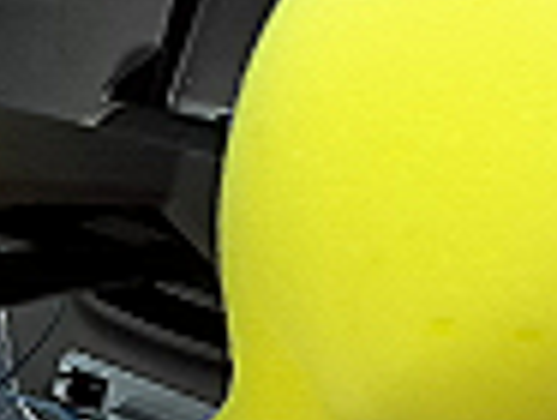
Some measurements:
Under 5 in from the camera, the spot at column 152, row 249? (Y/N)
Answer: N.
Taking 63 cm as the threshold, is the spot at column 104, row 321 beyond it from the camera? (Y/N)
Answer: N.
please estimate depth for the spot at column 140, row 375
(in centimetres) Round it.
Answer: Roughly 44 cm.
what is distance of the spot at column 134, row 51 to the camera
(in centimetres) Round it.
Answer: Roughly 48 cm.
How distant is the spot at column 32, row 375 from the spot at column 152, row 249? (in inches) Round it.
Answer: Roughly 11 in.
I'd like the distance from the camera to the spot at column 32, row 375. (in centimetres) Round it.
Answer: Roughly 48 cm.
